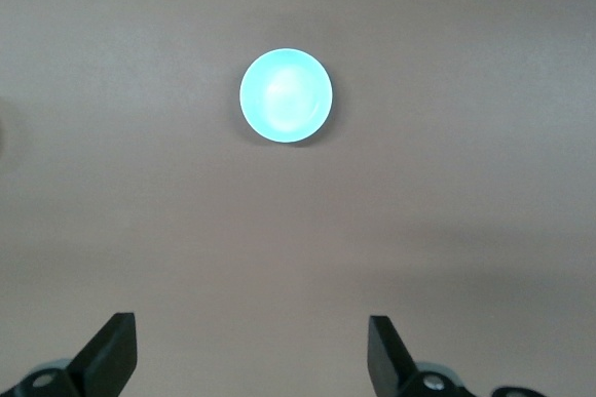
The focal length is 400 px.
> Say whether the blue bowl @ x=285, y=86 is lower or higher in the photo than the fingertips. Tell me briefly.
In the photo, the blue bowl @ x=285, y=86 appears higher than the fingertips.
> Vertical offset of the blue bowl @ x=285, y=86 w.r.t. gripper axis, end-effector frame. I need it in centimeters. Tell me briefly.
Just 14.4 cm up.
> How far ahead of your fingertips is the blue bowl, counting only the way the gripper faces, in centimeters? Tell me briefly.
40.9 cm.
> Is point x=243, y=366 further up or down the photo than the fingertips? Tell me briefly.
In the photo, point x=243, y=366 appears further down.
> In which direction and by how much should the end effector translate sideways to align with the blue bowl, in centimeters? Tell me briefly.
Maybe 1.9 cm right.
